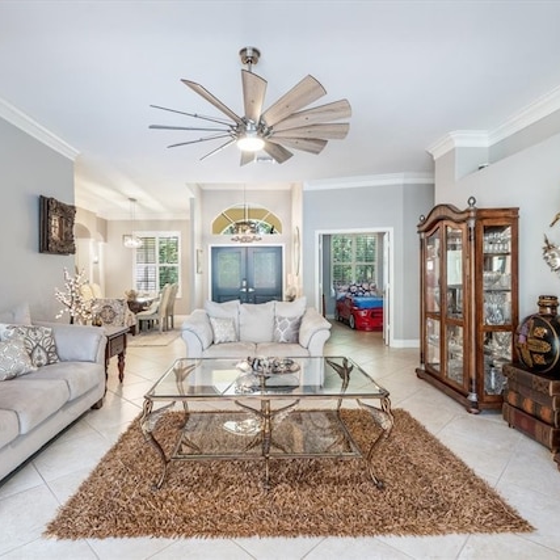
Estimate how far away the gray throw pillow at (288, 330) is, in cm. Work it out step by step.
Opposite edges: (274, 329), (299, 329)
Physical size ≈ 29.9 cm
Apparent size = 299 - 274 = 25 px
Focal length ≈ 350 px
Distance from the camera = focal length × physical size / apparent size = 350 × 29.9 / 25 = 418.6 cm
